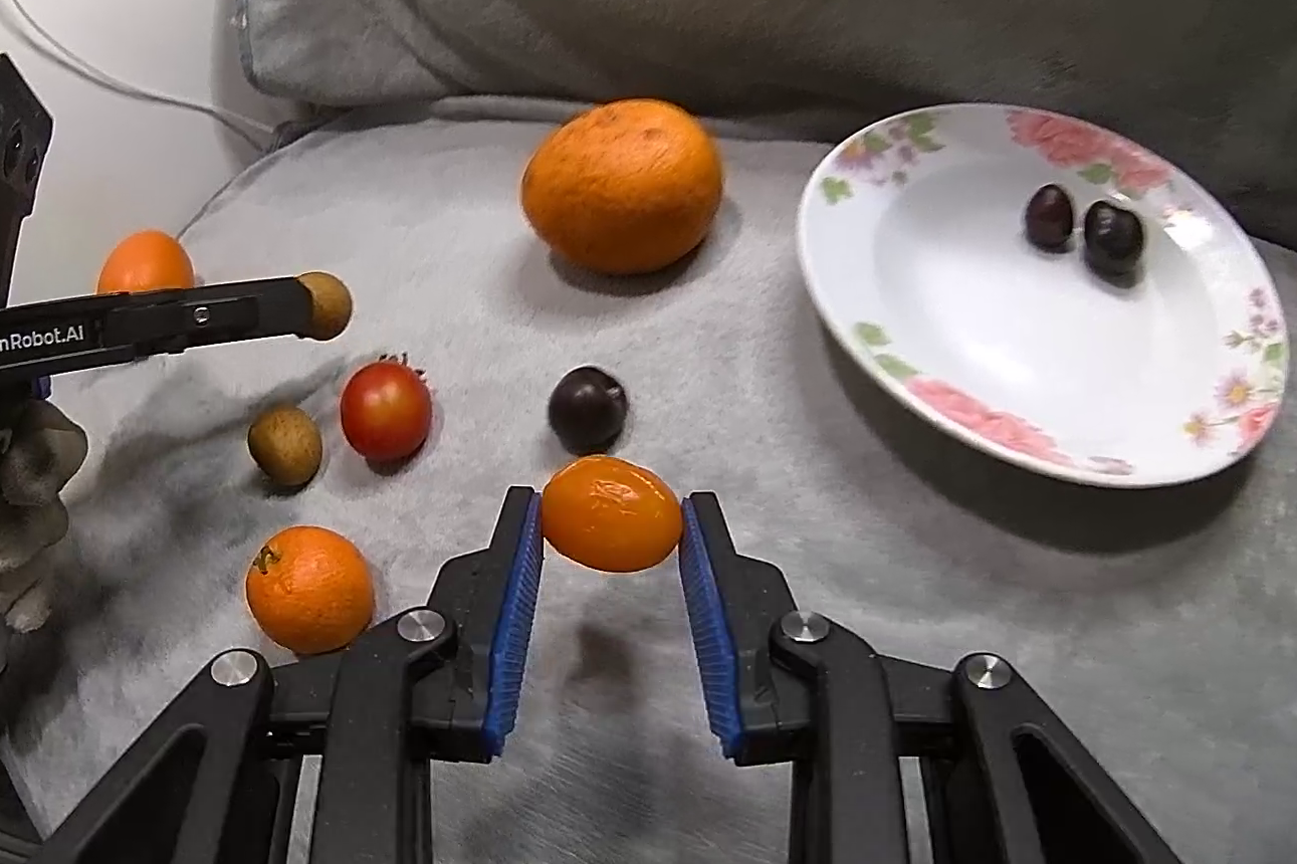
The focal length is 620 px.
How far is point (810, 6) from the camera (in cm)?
21.8
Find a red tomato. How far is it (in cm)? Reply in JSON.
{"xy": [384, 400], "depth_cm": 18.7}
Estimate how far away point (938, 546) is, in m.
0.136
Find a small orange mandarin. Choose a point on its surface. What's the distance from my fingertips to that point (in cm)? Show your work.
Where the fingertips would meet: pixel (608, 523), depth ~ 12.9 cm
Small orange mandarin: pixel (612, 513), depth ~ 11.7 cm
Ahead = object depth - fingertip depth = 11.7 - 12.9 = -1.2 cm
Right of the fingertips ~ 0.1 cm
Down from the fingertips ~ -0.5 cm
Total distance = sqrt(ahead**2 + right**2 + down**2) = sqrt((-1.2)**2 + 0.1**2 + (-0.5)**2) = 1.3 cm
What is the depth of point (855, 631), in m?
0.127
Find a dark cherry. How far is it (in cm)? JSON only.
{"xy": [1048, 218], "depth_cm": 17.9}
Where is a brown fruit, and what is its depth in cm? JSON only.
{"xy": [283, 440], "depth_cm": 19.1}
